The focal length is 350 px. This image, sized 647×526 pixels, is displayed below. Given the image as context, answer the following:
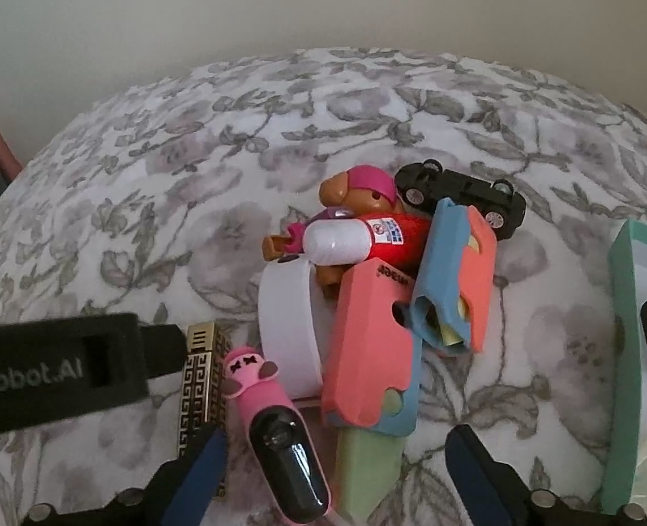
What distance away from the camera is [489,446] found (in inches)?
4.65

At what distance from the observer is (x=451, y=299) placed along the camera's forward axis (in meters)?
0.131

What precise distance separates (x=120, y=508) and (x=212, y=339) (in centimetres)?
9.8

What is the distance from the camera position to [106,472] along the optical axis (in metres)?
0.134

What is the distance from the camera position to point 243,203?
23.9 centimetres

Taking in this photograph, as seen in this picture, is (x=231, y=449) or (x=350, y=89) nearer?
(x=231, y=449)

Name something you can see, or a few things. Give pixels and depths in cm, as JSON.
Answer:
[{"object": "pink-and-black gadget", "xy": [283, 445], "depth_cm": 8.9}]

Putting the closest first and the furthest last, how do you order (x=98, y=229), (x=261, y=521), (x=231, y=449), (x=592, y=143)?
(x=261, y=521), (x=231, y=449), (x=592, y=143), (x=98, y=229)

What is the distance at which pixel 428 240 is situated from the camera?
151 millimetres

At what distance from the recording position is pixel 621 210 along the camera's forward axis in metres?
0.185

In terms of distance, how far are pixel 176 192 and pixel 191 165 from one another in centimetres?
3.7

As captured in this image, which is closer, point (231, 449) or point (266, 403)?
point (266, 403)

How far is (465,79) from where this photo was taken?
1.064ft

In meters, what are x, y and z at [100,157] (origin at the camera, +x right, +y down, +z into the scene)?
(-0.293, -0.156, 0.384)

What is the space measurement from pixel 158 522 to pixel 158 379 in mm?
123

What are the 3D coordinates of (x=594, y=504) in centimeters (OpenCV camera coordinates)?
(11.9, 9.6, 8.8)

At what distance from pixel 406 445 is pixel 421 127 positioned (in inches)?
9.31

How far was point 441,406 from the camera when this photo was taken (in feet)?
0.438
